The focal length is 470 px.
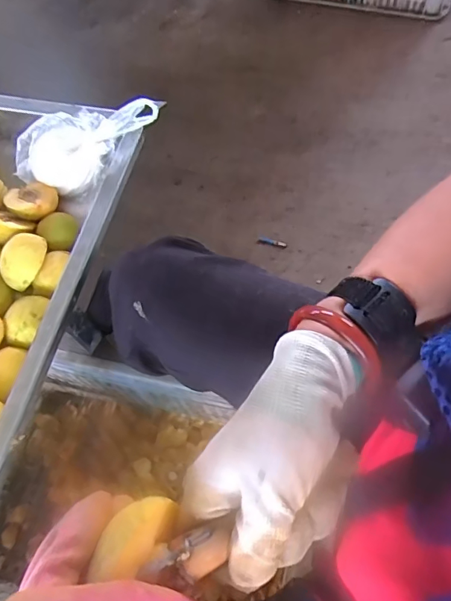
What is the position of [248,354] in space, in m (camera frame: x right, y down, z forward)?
(0.022, 0.053, 0.466)

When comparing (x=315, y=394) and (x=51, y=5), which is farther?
(x=51, y=5)

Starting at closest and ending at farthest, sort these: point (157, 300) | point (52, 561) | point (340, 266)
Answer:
1. point (52, 561)
2. point (157, 300)
3. point (340, 266)

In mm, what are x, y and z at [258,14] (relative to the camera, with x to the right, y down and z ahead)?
(103, -881, 1449)

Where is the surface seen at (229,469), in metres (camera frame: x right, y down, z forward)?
(0.002, 0.088, 0.245)

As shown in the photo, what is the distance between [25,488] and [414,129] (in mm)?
1153

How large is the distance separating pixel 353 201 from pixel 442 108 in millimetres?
373

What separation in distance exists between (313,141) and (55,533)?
108.2 centimetres

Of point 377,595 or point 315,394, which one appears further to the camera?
point 377,595

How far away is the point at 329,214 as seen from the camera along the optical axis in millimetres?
1045

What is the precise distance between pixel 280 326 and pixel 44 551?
0.915ft

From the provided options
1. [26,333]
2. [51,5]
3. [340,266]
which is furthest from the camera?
[51,5]

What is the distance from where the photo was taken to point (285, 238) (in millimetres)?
1014

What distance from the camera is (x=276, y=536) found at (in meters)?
0.23

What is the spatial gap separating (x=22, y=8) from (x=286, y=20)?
1006 mm

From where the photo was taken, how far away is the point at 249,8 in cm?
147.0

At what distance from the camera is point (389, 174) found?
42.69 inches

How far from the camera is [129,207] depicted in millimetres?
1070

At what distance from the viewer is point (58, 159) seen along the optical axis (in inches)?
22.72

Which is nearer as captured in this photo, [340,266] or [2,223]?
[2,223]

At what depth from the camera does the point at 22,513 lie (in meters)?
0.84

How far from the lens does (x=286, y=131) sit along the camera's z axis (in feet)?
3.79

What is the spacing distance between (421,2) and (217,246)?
100.5cm
